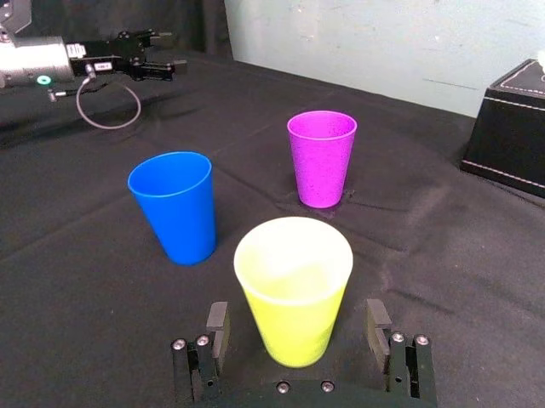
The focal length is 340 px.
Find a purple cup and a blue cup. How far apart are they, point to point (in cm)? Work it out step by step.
Purple cup: pixel (322, 169), depth ≈ 30.6 cm
Blue cup: pixel (169, 184), depth ≈ 29.0 cm
Offset across the image ≈ 13.6 cm
Depth offset = 30.6 − 29.0 = 1.6 cm
Distance = √(offset across the image² + depth offset²) = √(13.6² + 1.6²) = 13.7 cm
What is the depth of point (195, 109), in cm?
57.1
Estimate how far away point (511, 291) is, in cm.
25.1
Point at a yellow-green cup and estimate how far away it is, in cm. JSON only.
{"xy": [292, 259], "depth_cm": 20.9}
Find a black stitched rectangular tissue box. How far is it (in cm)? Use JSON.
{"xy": [506, 148], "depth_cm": 33.9}
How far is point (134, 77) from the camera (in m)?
0.470
